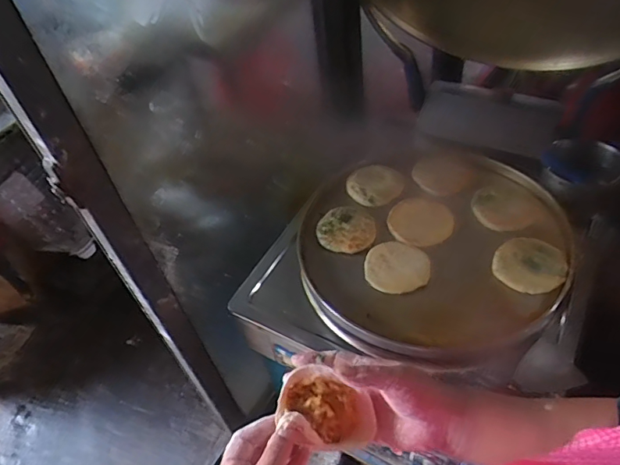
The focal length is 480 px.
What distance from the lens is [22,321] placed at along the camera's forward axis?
5.653 ft

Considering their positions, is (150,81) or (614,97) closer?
(150,81)

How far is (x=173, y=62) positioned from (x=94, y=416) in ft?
4.300

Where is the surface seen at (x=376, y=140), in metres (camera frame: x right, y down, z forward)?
(0.209, -0.290, 1.510)

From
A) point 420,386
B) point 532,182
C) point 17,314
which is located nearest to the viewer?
point 420,386

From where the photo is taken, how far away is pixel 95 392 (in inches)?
63.92

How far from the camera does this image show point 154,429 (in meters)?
1.543

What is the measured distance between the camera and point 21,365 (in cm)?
172.8

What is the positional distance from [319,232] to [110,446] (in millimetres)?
1068

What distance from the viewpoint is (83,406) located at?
1.602 m

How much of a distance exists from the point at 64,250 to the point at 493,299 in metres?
1.499

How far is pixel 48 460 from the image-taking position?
1.499 metres

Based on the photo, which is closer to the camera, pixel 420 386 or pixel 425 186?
pixel 420 386

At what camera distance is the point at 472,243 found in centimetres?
95.6

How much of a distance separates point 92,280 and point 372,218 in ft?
4.088

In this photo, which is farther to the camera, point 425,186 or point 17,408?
point 17,408

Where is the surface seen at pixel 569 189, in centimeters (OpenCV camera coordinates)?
(53.0, -8.7, 98.2)

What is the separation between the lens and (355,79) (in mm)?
1275

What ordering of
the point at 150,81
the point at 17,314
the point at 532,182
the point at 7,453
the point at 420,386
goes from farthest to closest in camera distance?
the point at 17,314, the point at 7,453, the point at 532,182, the point at 150,81, the point at 420,386

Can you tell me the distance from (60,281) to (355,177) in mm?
1252

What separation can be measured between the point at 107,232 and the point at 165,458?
1035 millimetres

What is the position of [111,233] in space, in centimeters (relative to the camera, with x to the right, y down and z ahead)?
(-29.8, 0.2, 72.3)

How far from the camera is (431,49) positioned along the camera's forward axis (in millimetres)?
1157
